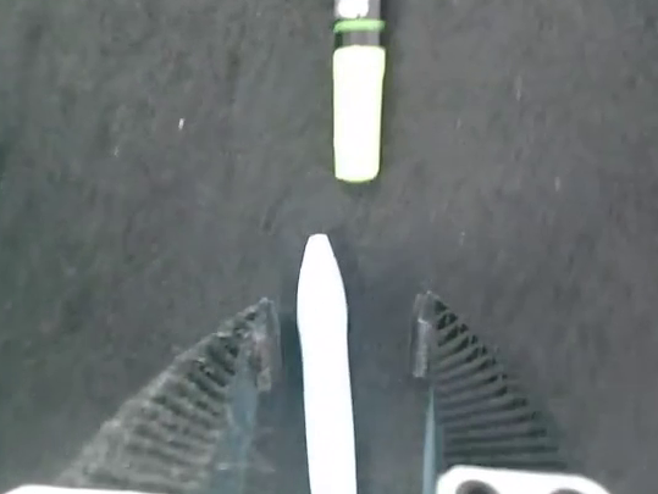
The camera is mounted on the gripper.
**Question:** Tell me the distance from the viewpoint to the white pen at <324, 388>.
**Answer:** 0.125m.

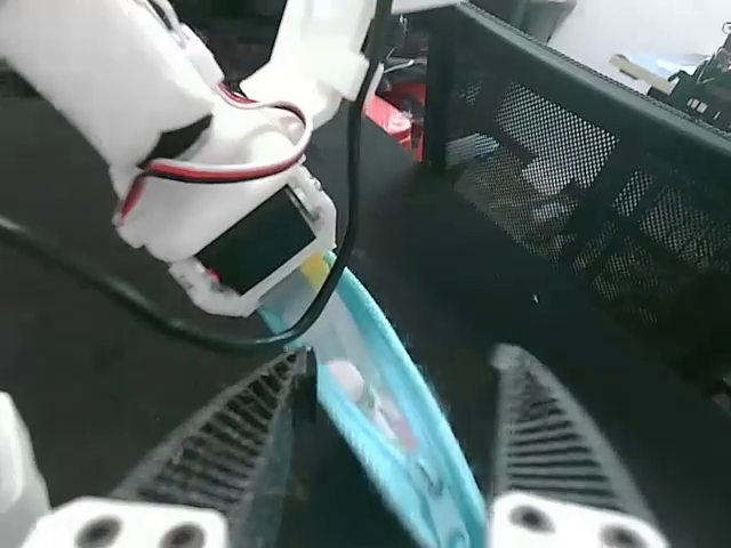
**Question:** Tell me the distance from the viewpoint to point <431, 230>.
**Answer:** 0.524m.

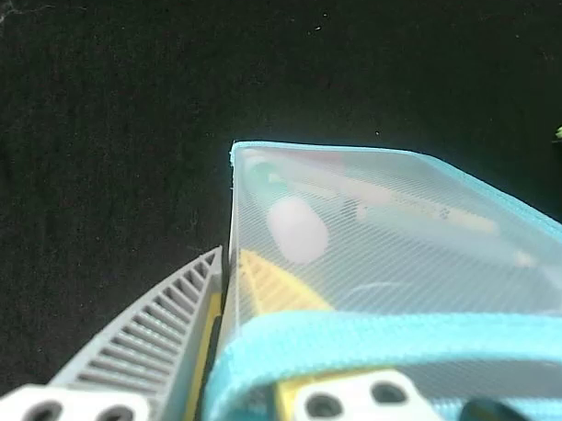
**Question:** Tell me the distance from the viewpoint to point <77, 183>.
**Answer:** 0.332m.

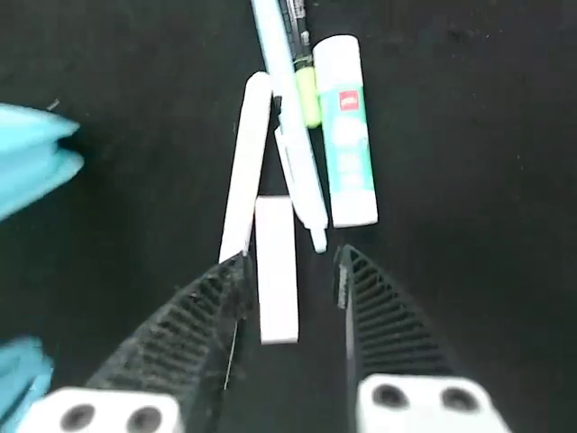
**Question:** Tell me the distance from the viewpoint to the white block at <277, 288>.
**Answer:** 0.179m.

